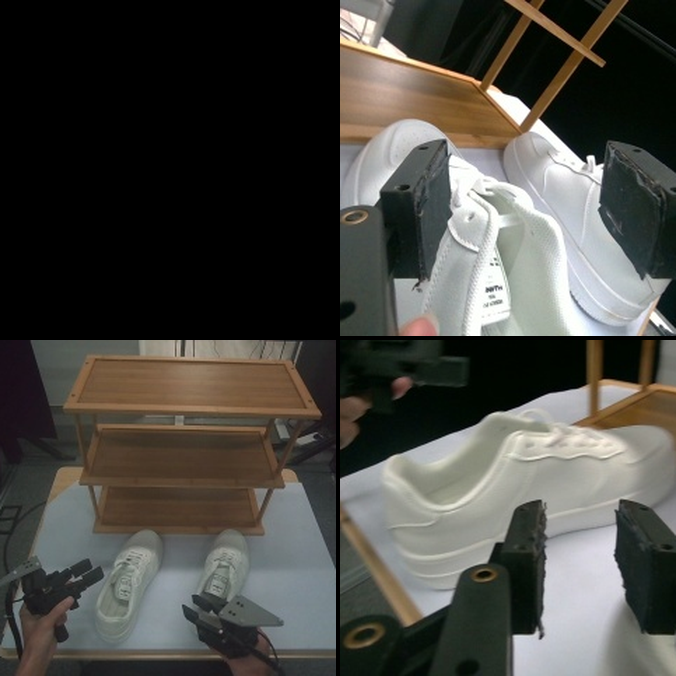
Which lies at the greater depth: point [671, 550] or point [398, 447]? From the camera's viewpoint, the farther of point [671, 550] and point [398, 447] is point [398, 447].
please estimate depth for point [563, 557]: From the viewpoint of this photo, point [563, 557] is 10.2 inches away.
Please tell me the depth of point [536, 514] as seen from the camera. Looking through the camera, point [536, 514] is about 3.8 inches away.
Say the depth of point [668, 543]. From where the picture was taken, point [668, 543] is about 2.8 inches away.
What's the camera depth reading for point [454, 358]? Judging by eye, point [454, 358] is 10.6 inches from the camera.
